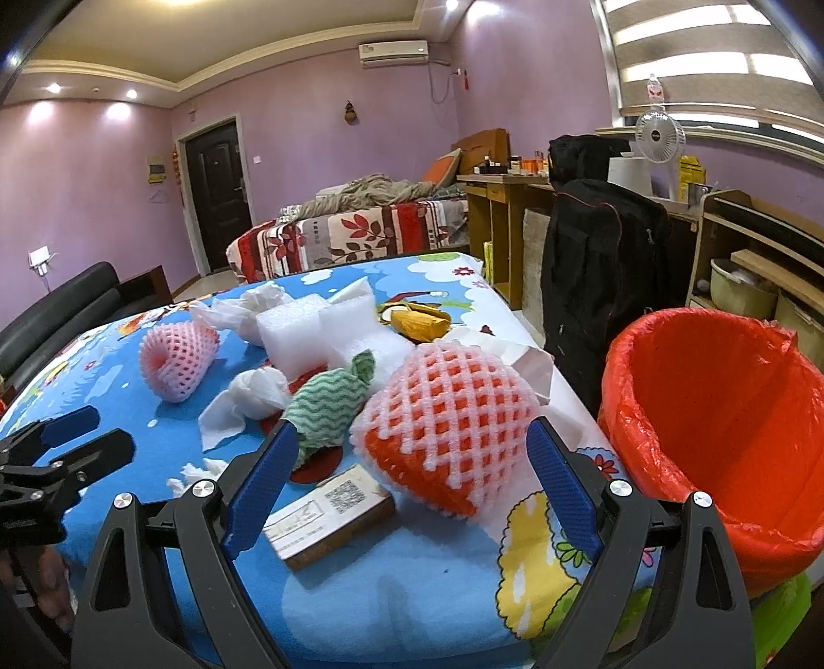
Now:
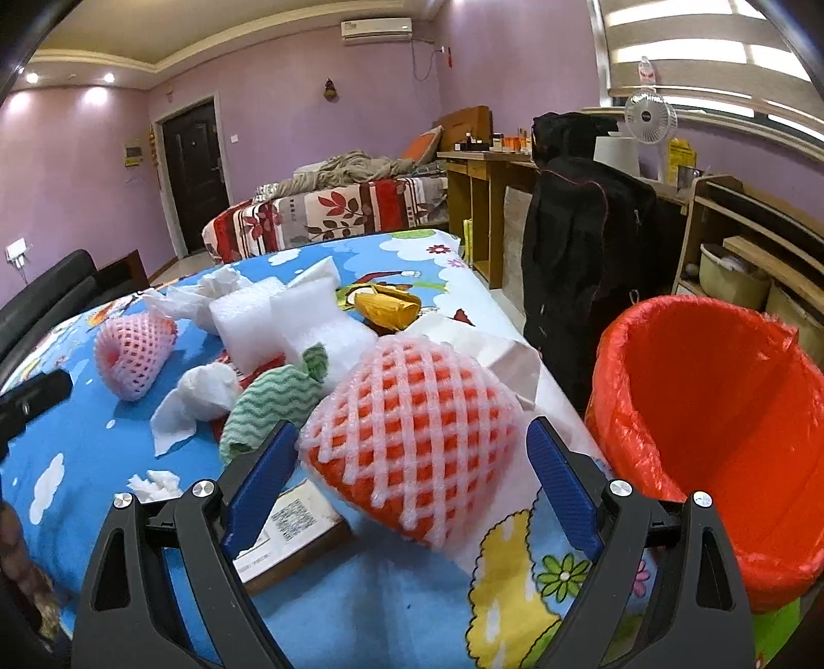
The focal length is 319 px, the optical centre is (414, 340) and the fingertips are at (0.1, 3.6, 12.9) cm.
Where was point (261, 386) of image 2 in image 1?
[315, 386]
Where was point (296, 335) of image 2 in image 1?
[343, 344]
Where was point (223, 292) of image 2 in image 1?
[267, 306]
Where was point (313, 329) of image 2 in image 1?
[357, 340]
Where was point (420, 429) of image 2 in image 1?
[460, 409]
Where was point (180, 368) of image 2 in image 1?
[225, 373]
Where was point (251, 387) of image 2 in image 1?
[305, 386]
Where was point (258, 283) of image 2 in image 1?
[301, 299]
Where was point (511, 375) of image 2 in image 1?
[528, 373]
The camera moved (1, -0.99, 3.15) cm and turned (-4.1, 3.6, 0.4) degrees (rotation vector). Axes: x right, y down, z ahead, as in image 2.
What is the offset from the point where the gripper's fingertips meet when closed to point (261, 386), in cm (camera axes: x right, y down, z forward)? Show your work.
Same point in image 1: (315, 386)
Lens distortion: too large to triangulate
Estimated depth: about 16.2 cm
Right of the camera: about -8.5 cm
Down from the camera: about 2.6 cm
From the fingertips = (right, down, depth) - fingertips = (-8.5, 2.6, 16.2) - (0.1, 3.6, 12.9) = (-8.6, -1.0, 3.3) cm
Between the fingers? no
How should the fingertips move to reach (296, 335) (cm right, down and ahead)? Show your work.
Same point in image 1: (343, 344)
Lens distortion: too large to triangulate
Estimated depth: about 20.9 cm
Right of the camera: about -8.1 cm
Down from the camera: about -0.4 cm
From the fingertips = (right, down, depth) - fingertips = (-8.1, -0.4, 20.9) - (0.1, 3.6, 12.9) = (-8.2, -4.0, 8.0) cm
Between the fingers? no
